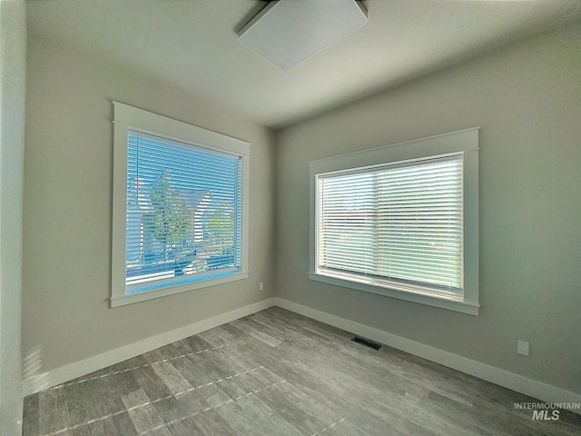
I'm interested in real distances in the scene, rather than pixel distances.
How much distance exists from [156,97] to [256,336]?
9.67ft

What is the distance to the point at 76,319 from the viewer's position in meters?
2.11

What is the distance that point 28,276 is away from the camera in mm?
1883

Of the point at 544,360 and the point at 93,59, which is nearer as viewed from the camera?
the point at 544,360

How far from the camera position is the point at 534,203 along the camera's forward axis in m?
1.90

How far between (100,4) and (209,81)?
100 centimetres

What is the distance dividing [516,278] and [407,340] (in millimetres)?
1171

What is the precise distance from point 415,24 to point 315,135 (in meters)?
1.78

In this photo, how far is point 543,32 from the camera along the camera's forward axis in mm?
1840

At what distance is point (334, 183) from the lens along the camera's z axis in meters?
3.28

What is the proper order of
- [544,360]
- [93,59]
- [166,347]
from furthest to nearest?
[166,347] > [93,59] > [544,360]

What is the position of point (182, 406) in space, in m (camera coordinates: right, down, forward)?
(-0.81, 1.41, 1.78)

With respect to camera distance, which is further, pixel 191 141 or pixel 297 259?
pixel 297 259

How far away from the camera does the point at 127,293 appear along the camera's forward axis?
7.82 ft

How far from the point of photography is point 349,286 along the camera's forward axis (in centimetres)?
302

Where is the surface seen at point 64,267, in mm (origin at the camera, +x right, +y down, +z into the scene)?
(-1960, 428, 2053)

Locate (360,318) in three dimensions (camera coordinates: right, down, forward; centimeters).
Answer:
(86, 123, 291)

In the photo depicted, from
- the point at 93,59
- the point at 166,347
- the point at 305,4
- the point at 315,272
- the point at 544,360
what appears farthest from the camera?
the point at 315,272

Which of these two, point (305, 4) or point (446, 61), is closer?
point (305, 4)

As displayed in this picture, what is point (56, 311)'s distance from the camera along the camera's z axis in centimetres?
202

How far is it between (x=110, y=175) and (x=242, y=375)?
2256mm

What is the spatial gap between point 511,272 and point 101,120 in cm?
390

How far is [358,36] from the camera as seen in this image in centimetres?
189
